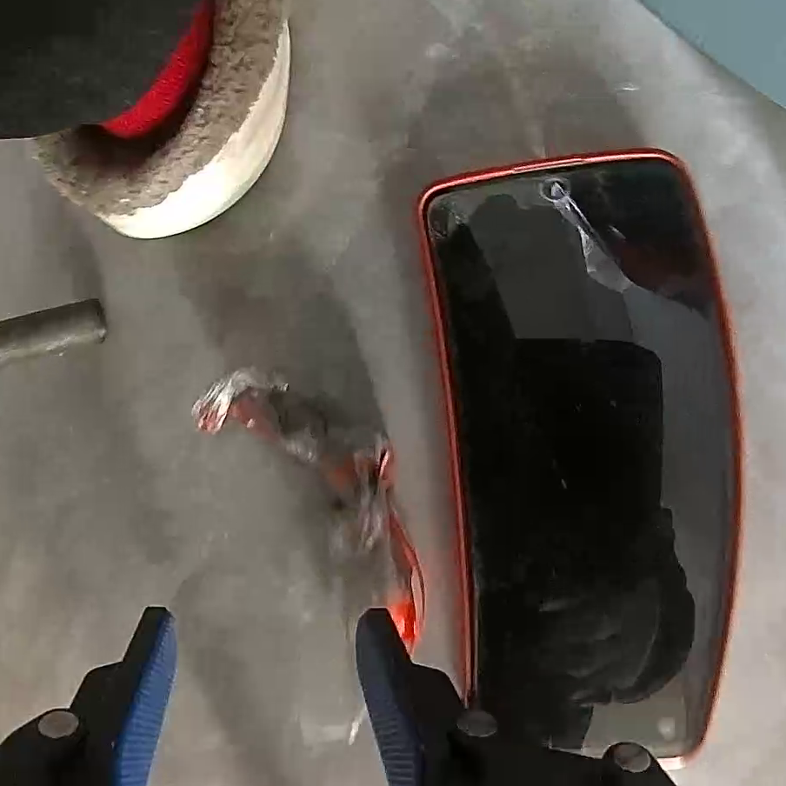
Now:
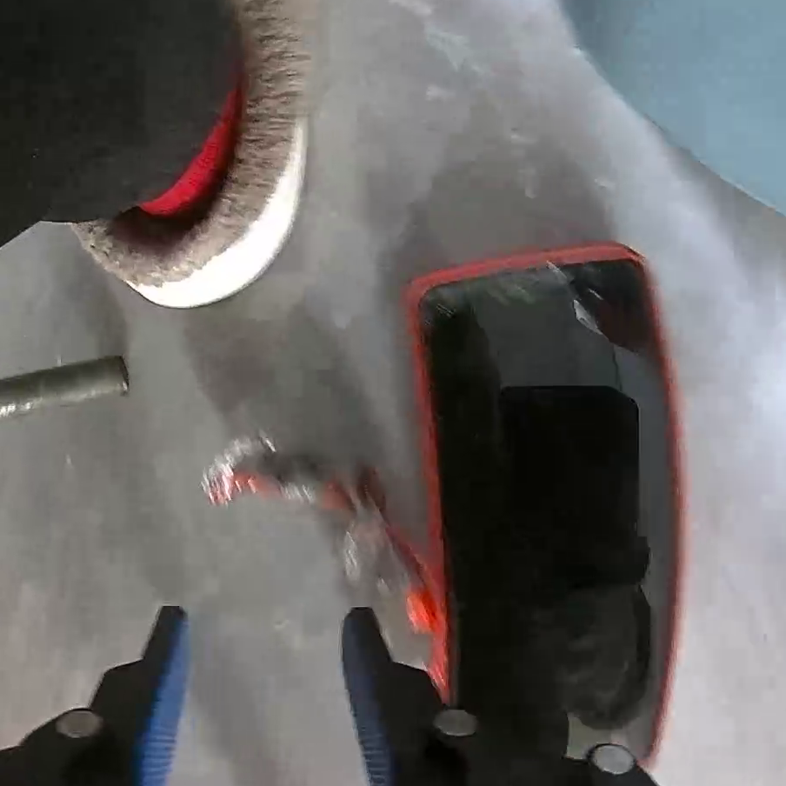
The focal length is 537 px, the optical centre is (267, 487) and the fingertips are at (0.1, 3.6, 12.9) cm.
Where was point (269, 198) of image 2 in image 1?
[249, 106]
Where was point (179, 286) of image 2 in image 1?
[153, 212]
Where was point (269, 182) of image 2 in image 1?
[247, 86]
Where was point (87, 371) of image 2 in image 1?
[59, 316]
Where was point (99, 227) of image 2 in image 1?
[64, 156]
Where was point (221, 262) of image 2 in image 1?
[198, 180]
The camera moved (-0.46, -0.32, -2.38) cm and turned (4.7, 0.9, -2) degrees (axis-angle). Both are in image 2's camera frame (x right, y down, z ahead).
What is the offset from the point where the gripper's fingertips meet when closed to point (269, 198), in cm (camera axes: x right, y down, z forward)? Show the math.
In image 1: (249, 106)
Lens distortion: too large to triangulate
Depth ≈ 15.7 cm
Right of the camera ≈ 0.1 cm
Down from the camera ≈ -9.4 cm
From the fingertips = (right, down, depth) - fingertips = (0.1, -9.4, 15.7) - (0.1, 3.6, 12.9) = (0.0, -13.0, 2.8) cm
Would closing now pinch that exact spot? no
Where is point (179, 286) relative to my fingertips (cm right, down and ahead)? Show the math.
In image 1: (153, 212)
Lens distortion: too large to triangulate
Depth ≈ 18.8 cm
Right of the camera ≈ -3.3 cm
Down from the camera ≈ -7.5 cm
From the fingertips = (right, down, depth) - fingertips = (-3.3, -7.5, 18.8) - (0.1, 3.6, 12.9) = (-3.4, -11.1, 5.9) cm
Would closing now pinch that exact spot? no
